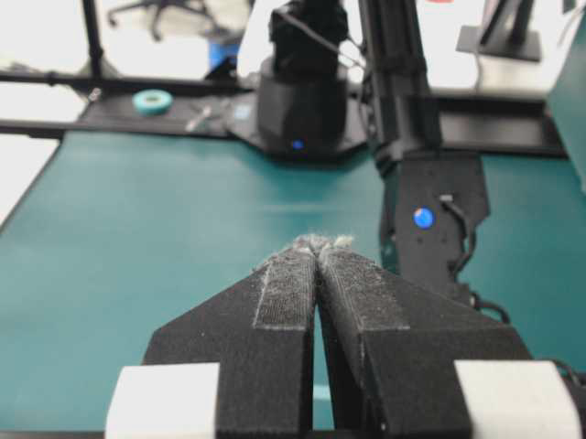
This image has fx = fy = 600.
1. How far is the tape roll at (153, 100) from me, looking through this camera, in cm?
Roughly 83.1cm.
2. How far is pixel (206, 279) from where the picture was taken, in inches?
Roughly 22.0in.
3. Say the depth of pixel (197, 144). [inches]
Roughly 29.8in.
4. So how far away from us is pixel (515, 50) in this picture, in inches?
Roughly 46.0in.
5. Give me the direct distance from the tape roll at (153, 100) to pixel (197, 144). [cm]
Roughly 12.6cm.
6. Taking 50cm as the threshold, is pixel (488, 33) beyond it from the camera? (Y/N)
Y.
